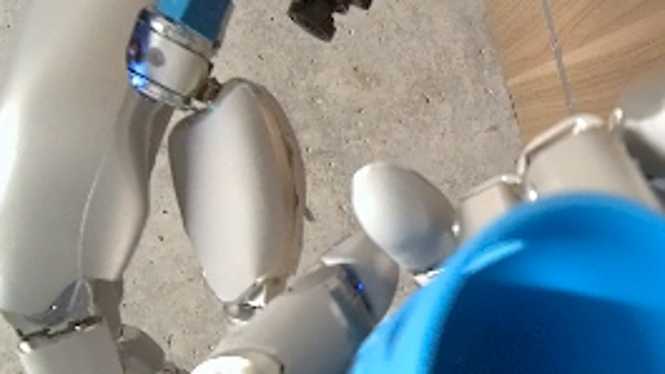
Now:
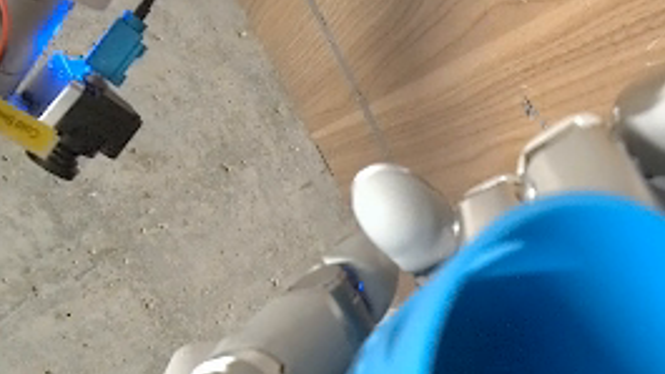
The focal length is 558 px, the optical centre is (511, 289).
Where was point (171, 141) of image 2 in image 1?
[387, 66]
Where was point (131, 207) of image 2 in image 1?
[345, 118]
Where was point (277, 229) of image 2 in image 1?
[458, 164]
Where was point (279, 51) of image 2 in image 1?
out of view
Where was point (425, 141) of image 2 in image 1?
[609, 98]
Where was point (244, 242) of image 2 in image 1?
[428, 169]
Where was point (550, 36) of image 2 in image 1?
out of view
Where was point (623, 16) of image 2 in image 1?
out of view
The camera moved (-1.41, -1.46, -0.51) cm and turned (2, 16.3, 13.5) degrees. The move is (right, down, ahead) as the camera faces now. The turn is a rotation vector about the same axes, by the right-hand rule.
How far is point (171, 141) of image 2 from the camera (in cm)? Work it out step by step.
In image 1: (387, 66)
Lens distortion: small, but non-square pixels can throw off triangulation
Depth by eye ≈ 67.9 cm
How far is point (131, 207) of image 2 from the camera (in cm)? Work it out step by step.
In image 1: (345, 118)
Lens distortion: small, but non-square pixels can throw off triangulation
Depth by eye ≈ 66.2 cm
